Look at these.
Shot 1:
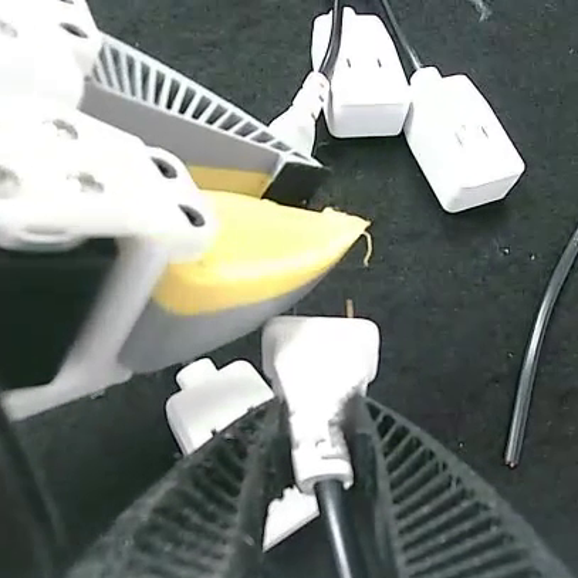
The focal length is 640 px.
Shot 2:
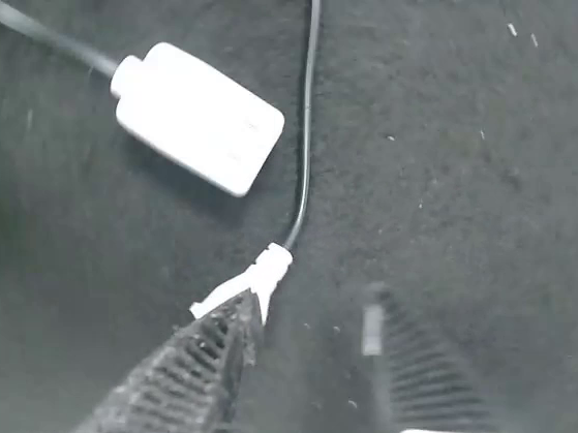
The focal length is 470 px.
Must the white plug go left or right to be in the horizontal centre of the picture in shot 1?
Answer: left
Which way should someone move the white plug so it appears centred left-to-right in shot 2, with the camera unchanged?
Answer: right
